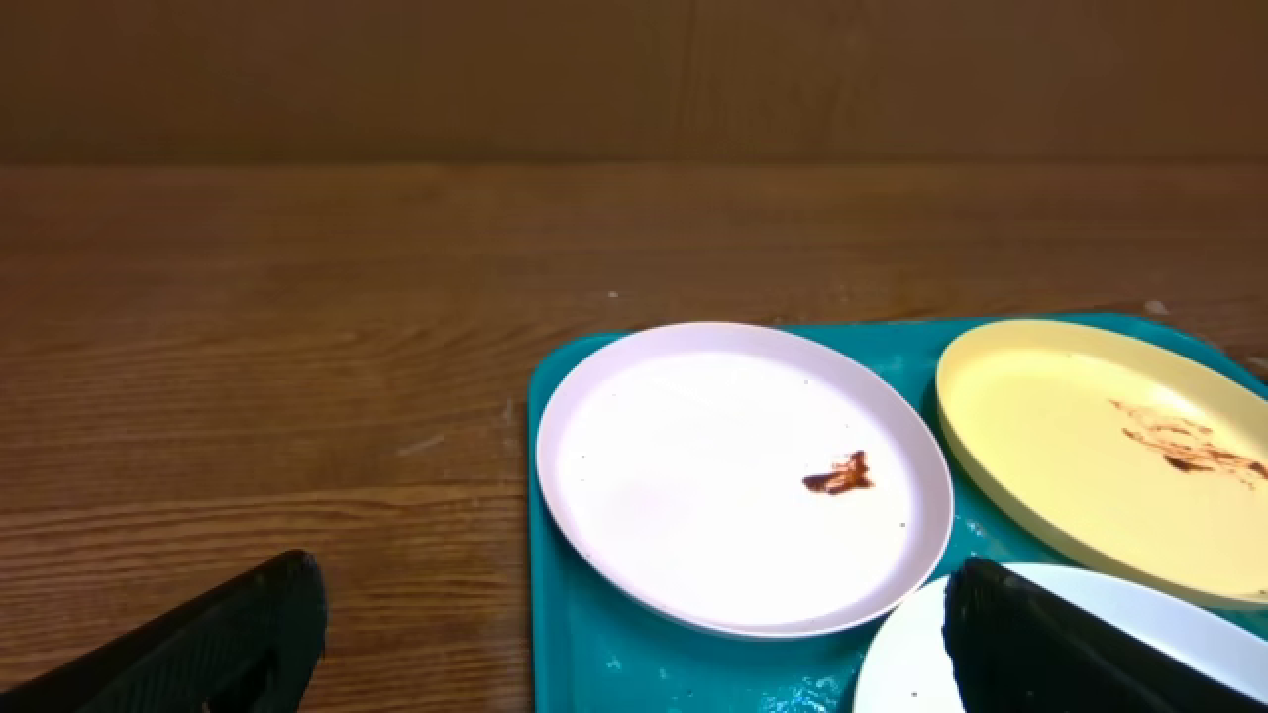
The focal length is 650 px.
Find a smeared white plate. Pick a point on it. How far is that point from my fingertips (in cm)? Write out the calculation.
Where the fingertips would meet: pixel (629, 586), depth ~ 9.5 cm
Smeared white plate: pixel (710, 408), depth ~ 33.9 cm
Forward = object depth - fingertip depth = 33.9 - 9.5 = 24.4 cm
Right of the fingertips ~ 4.0 cm
Down from the fingertips ~ -0.7 cm
Straight-line distance = sqrt(forward**2 + right**2 + down**2) = sqrt(24.4**2 + 4.0**2 + (-0.7)**2) = 24.7 cm
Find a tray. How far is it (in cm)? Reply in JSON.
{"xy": [623, 662], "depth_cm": 23.8}
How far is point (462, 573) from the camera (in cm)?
26.4
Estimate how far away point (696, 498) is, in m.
0.29
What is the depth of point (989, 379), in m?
0.37
